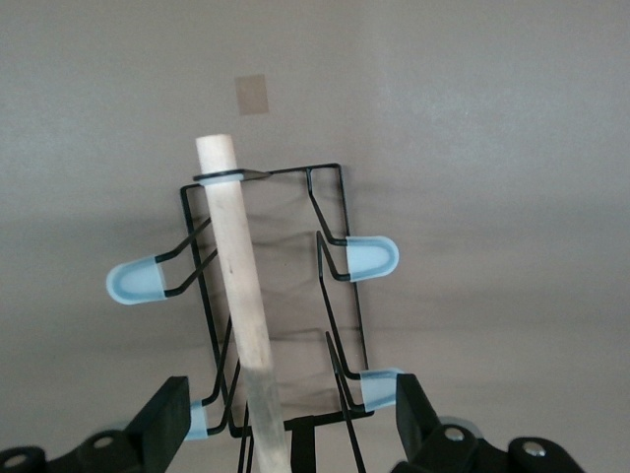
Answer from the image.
Q: If I drew a straight line from point x=175, y=157 to point x=299, y=91, how long would it be? In cm, please.
A: 11.4
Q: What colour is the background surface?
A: Grey
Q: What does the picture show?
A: A pale wooden rod rests against a black wire rack with light blue tips, in front of a plain grey surface, with black gripper jaws at the bottom.
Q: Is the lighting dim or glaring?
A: Dim
